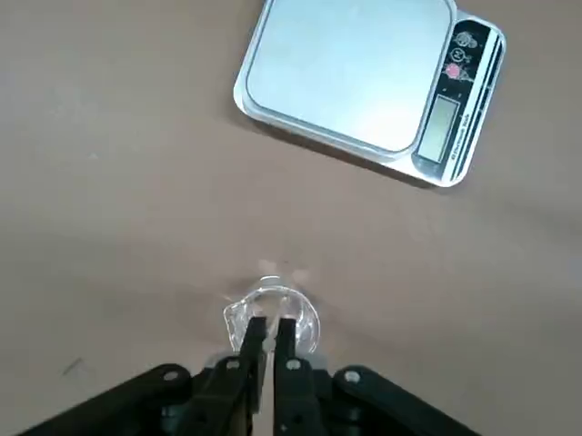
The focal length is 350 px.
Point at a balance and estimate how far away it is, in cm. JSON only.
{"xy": [350, 73], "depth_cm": 27.0}
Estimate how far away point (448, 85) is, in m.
0.29
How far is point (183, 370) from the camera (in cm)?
10.9
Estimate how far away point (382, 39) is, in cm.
27.3
